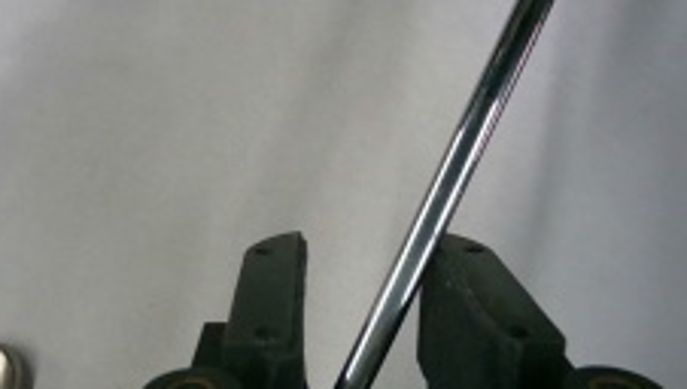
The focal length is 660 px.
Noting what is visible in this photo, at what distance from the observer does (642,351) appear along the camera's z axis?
0.156 metres

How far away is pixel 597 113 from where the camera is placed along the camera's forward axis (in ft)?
0.569

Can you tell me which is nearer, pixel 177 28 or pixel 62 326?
pixel 62 326

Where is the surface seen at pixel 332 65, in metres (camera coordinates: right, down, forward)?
(-0.003, -0.034, 0.178)

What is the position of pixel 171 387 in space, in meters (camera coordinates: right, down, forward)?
(-0.018, 0.021, 0.069)

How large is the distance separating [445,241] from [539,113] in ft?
0.286

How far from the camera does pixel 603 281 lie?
0.529 feet

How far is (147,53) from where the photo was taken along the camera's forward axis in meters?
0.179

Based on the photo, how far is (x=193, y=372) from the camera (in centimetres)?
7.1

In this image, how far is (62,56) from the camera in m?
0.179

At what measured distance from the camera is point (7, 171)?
170mm

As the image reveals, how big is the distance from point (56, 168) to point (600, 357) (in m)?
0.144

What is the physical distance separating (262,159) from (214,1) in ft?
0.158

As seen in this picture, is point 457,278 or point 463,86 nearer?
point 457,278

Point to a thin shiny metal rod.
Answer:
(487, 104)

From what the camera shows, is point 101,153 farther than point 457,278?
Yes

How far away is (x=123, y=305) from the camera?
0.525ft

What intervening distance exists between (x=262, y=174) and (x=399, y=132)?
0.037 metres
